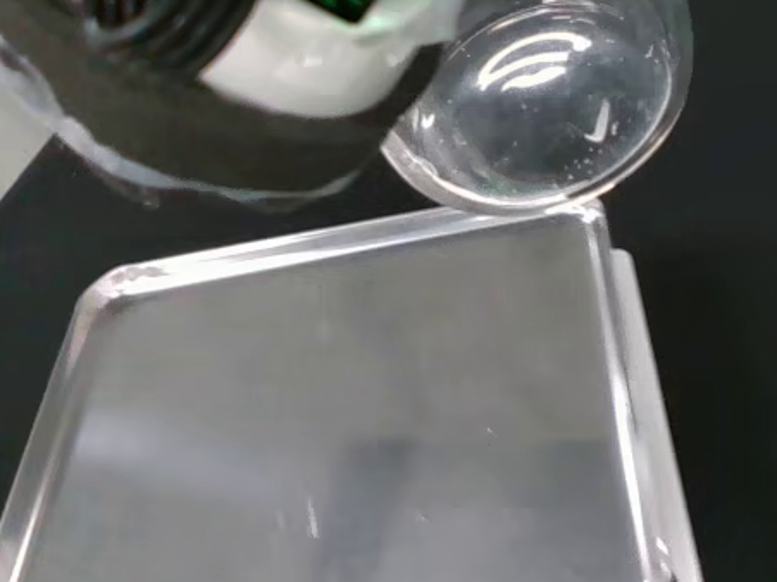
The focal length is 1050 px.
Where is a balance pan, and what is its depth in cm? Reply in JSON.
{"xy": [352, 450], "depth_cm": 30.9}
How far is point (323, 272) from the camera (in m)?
0.365
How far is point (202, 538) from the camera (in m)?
0.298
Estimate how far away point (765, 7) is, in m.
0.540
